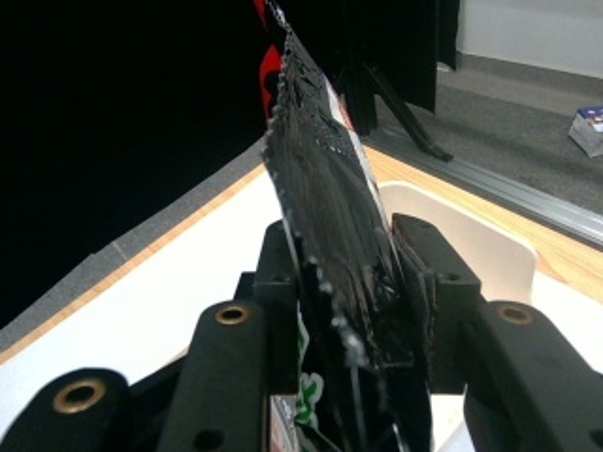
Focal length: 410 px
1. Taking depth into account, what's the distance between the white tub at (500, 253) and the point at (85, 347)? [centimetres]
37.5 cm
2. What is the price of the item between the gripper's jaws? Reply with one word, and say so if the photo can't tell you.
Unknown
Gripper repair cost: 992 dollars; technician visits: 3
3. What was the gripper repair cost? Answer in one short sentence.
The gripper repair cost was 992 dollars.
4. hey which is further back, the white tub at (500, 253) or the point at (366, 260)
the white tub at (500, 253)
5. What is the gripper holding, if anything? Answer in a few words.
A shiny black packet
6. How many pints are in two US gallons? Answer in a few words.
16 pints
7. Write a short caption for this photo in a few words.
Gripper lifting a packet above a table
